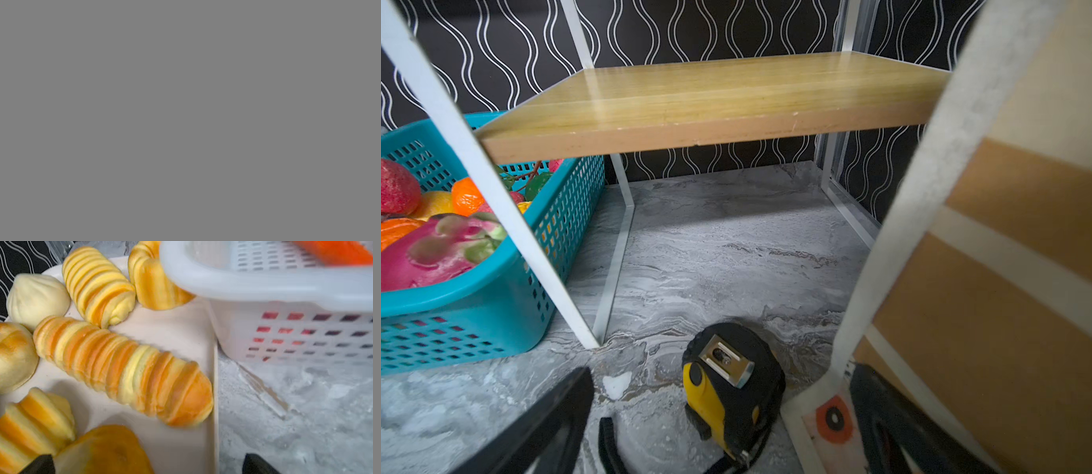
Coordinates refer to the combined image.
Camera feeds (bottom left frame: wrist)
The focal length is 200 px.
Prompt: Guess how far the tray @ <181, 335> is from the lens.
Response: Approx. 19.3 centimeters

Prompt: What's the camera's distance to the point at <346, 258>?
Response: Approx. 18.7 centimeters

Prompt: Tell me the distance from the viewpoint to the point at <365, 411>.
Response: Approx. 15.4 centimeters

Prompt: For this image, determine the depth of the point at <282, 424>.
Response: Approx. 15.1 centimeters

Prompt: What distance separates the point at <91, 336> from the camera?
Response: Approx. 16.4 centimeters

Prompt: Which is the far one, the point at <298, 411> or the point at <74, 296>?
Response: The point at <74, 296>

Prompt: How far from the camera would you say the point at <91, 300> is?
Response: Approx. 18.9 centimeters

